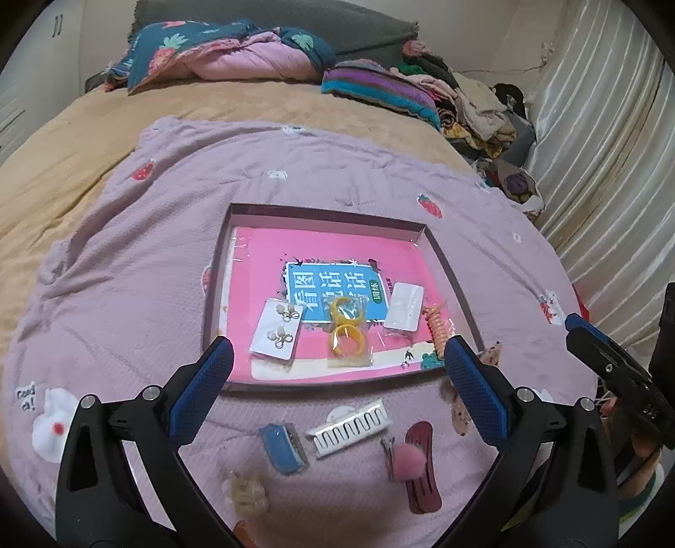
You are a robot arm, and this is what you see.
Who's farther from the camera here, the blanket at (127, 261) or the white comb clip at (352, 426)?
The blanket.
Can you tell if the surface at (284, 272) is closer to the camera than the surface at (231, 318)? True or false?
False.
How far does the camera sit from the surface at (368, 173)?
Approx. 20.4in.
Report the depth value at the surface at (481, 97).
Approx. 52.3in.
